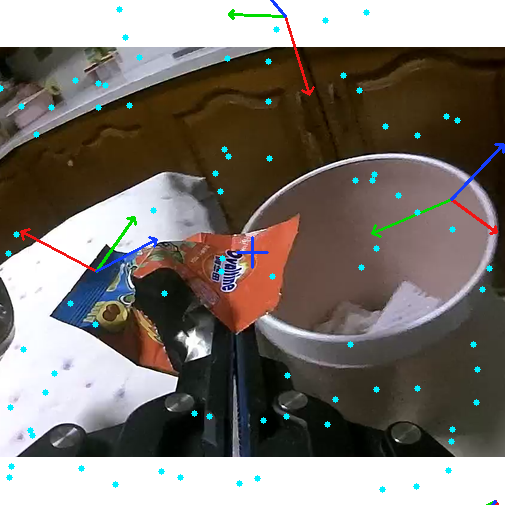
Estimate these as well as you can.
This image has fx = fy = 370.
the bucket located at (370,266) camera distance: 38.1 cm
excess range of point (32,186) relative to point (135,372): 113.4 cm
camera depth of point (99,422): 23.2 cm
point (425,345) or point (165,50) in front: point (425,345)
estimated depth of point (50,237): 53.3 cm
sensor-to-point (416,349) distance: 18.8 cm
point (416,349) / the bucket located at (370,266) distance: 20.0 cm
